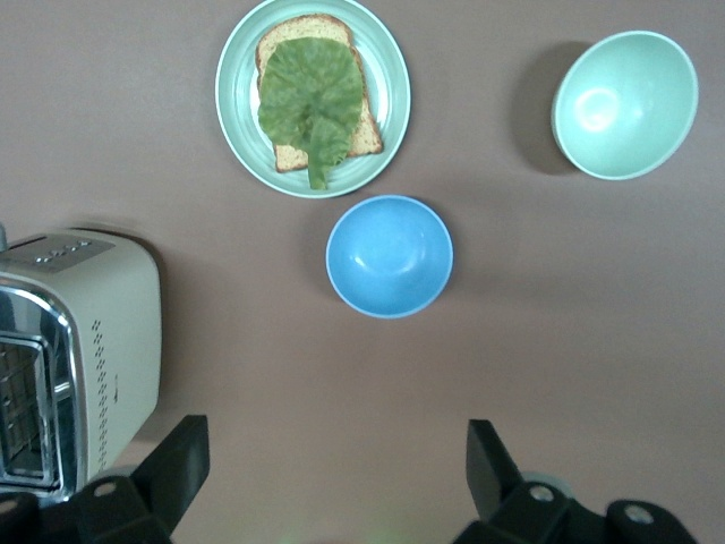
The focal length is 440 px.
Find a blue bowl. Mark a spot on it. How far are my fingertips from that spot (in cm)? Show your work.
Where the fingertips would meet: at (338, 442), depth ≈ 16.4 cm
Blue bowl: at (389, 246), depth ≈ 51.1 cm
Ahead = object depth − fingertip depth = 51.1 − 16.4 = 34.7 cm
Right of the fingertips ≈ 3.7 cm
Down from the fingertips ≈ -9.7 cm
Total distance = √(ahead² + right² + down²) = √(34.7² + 3.7² + (-9.7)²) = 36.2 cm
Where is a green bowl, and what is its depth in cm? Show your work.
Location: (625, 102)
Edge pixels: (579, 58), (673, 151)
Size in the image = √((673 − 579)² + (151 − 58)²) = 132 px
Physical size ≈ 13.4 cm
Distance = focal length × physical size ÷ size in the image = 440 × 13.4 ÷ 132 = 44.7 cm
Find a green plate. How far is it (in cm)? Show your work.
Location: (383, 62)
Edge pixels: (216, 99), (410, 99)
Size in the image = 410 − 216 = 194 px
Physical size ≈ 19.8 cm
Distance = focal length × physical size ÷ size in the image = 440 × 19.8 ÷ 194 = 44.9 cm
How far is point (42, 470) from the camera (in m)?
0.41
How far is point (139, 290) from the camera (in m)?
0.47
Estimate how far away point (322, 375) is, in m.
0.57
